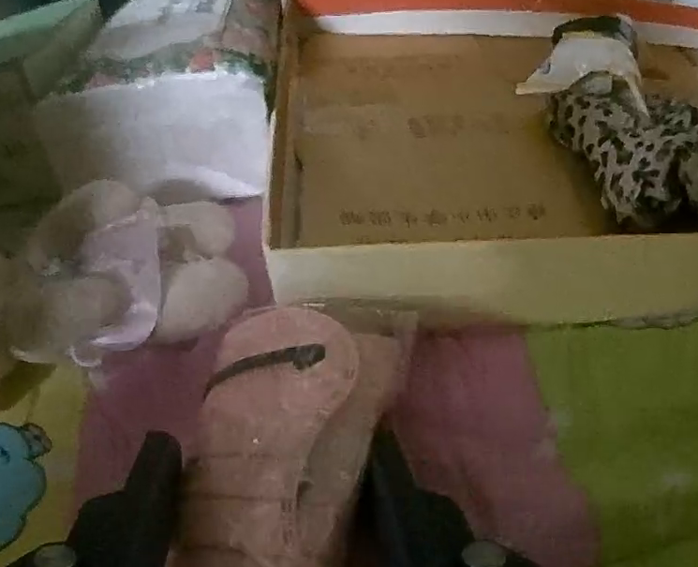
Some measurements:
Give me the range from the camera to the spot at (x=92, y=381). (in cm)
That's 15.3 cm.

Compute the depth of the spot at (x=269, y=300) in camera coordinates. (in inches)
It's about 6.7 in away.

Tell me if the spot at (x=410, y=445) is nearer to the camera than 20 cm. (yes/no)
Yes

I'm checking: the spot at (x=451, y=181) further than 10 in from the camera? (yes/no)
No

